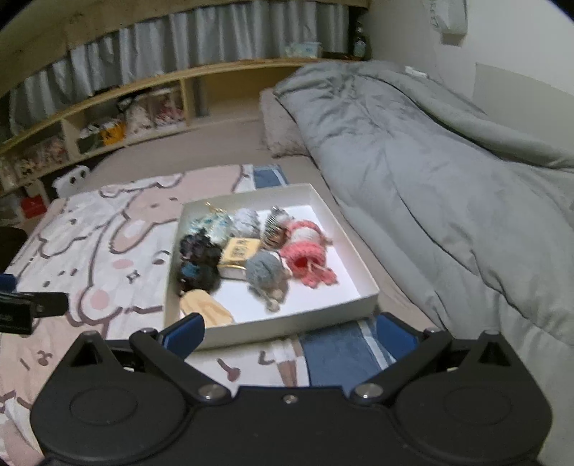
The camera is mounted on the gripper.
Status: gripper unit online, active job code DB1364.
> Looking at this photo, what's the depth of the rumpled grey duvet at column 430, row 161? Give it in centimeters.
43.2 centimeters
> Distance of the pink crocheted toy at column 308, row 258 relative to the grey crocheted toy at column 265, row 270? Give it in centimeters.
6.8 centimeters
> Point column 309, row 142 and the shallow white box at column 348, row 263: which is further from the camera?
point column 309, row 142
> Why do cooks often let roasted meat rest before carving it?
Resting helps the meat hold on to its juices when it is cut.
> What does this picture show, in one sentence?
A black gripper points toward a shallow white box of small soft toys on a patterned cloth, with a rumpled grey cover to the right and shelves behind.
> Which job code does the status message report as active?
The active job code is DB1364.
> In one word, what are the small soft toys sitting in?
Box
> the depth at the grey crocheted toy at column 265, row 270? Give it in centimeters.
34.8 centimeters
